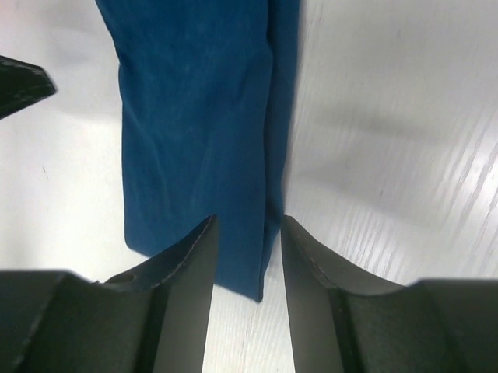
Give the distance from the end effector fingertips to the navy cloth seen at [208, 65]. Tell me briefly.
Answer: My estimate: 4.4 in.
